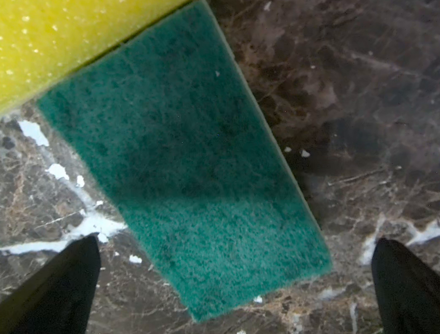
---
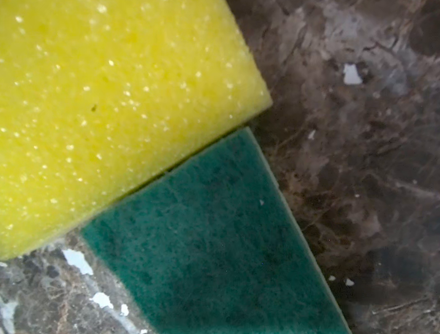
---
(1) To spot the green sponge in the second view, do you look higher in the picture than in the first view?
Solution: no
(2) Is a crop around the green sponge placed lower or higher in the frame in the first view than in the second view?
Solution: higher
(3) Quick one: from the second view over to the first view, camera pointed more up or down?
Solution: down
